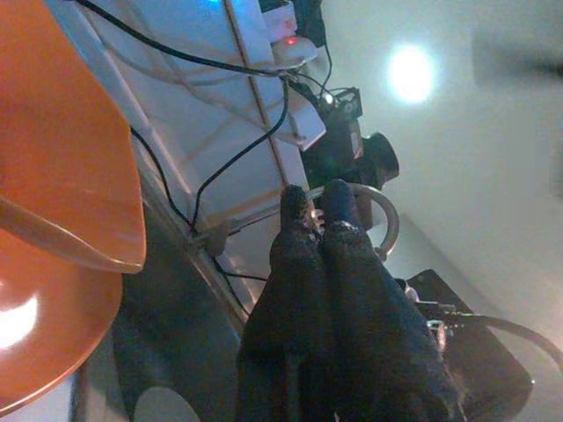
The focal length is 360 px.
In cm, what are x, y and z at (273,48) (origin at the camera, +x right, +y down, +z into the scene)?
(-1.6, -23.2, 50.2)

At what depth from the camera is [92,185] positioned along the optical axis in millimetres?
210

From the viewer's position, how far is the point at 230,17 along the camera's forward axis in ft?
1.49

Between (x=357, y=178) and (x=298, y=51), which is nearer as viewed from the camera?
(x=298, y=51)

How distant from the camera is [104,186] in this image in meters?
0.21

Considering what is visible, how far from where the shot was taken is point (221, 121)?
55.9 centimetres

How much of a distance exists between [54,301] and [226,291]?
22.27 inches

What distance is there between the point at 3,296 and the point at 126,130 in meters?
0.12

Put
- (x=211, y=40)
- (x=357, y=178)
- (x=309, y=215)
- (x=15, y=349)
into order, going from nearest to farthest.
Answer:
(x=309, y=215)
(x=15, y=349)
(x=211, y=40)
(x=357, y=178)

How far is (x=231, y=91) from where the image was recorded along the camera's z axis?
0.53 meters

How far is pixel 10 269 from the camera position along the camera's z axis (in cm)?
17.8

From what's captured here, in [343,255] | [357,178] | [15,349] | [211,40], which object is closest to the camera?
[343,255]

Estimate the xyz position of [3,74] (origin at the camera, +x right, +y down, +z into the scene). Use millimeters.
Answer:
(-157, -77, 197)

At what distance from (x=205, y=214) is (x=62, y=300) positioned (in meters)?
0.50

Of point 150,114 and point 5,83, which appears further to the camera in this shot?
point 150,114

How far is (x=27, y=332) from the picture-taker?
17.0 centimetres

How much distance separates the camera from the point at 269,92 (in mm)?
539

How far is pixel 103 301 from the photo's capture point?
0.21 metres

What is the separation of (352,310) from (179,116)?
52.5 centimetres

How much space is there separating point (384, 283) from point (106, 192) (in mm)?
190

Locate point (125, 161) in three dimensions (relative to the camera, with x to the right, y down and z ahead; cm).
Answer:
(-9.9, -3.2, 21.9)

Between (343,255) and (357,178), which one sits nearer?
(343,255)

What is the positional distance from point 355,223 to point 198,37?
45.7 centimetres
